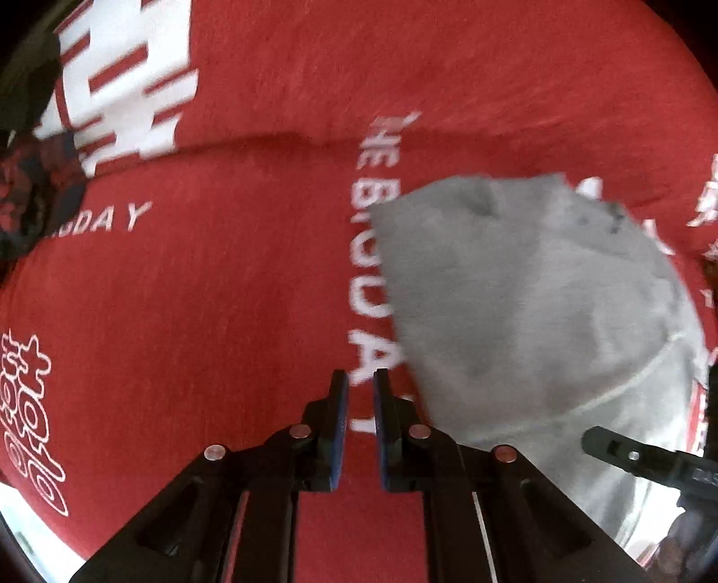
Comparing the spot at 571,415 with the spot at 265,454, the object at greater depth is the spot at 571,415.
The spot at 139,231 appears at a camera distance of 178mm.
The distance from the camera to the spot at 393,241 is 185mm.
